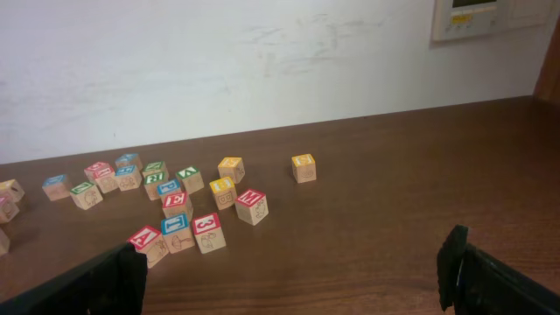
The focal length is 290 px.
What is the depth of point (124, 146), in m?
0.640
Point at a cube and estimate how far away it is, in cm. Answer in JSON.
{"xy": [178, 234], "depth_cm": 32.8}
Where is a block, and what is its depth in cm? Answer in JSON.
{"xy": [206, 227], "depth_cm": 32.8}
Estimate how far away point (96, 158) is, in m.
0.607
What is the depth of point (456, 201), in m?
0.358
